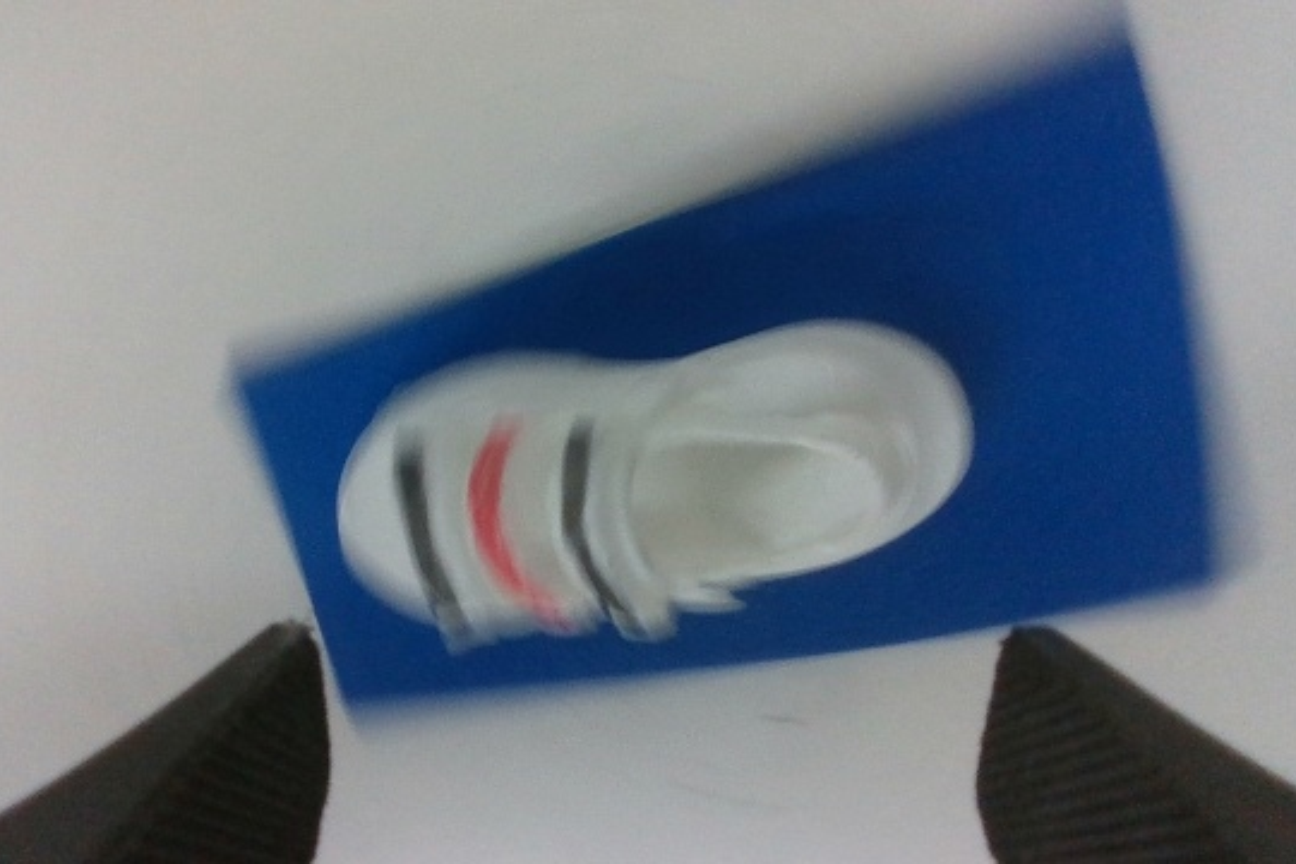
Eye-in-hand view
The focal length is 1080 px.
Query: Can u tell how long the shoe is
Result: ~13.5 cm
